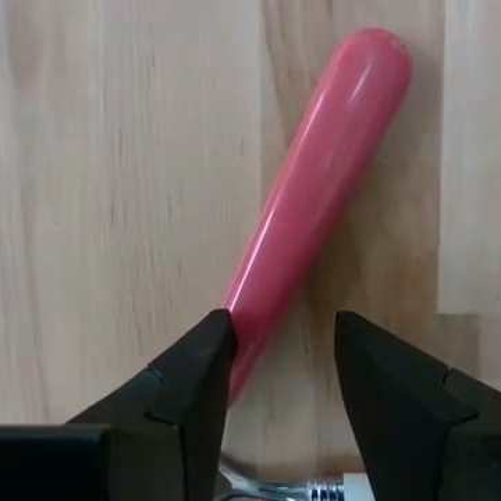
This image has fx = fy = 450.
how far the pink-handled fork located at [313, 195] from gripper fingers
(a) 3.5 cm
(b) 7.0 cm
(a) 3.5 cm
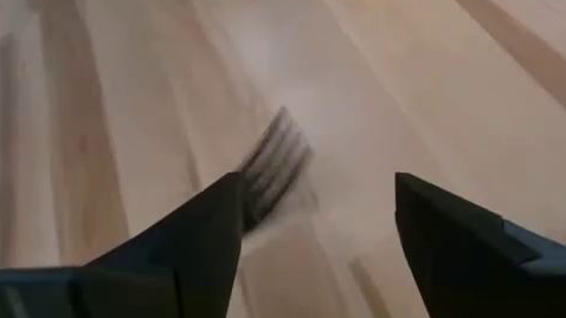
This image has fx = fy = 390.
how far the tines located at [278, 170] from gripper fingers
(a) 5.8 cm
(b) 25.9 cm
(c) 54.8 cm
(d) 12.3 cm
(a) 5.8 cm
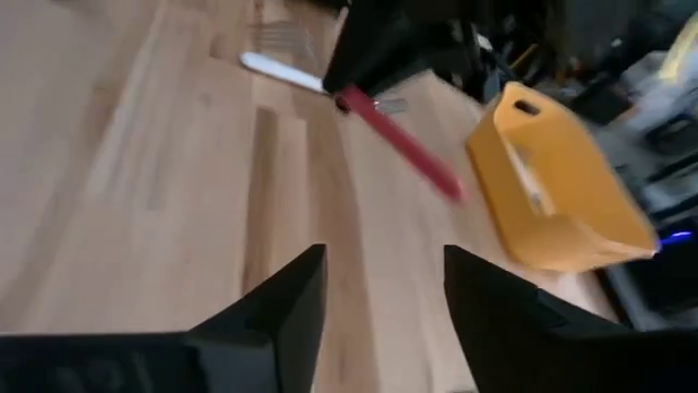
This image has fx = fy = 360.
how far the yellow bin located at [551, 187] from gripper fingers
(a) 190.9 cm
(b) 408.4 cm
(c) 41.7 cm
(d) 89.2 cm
(c) 41.7 cm
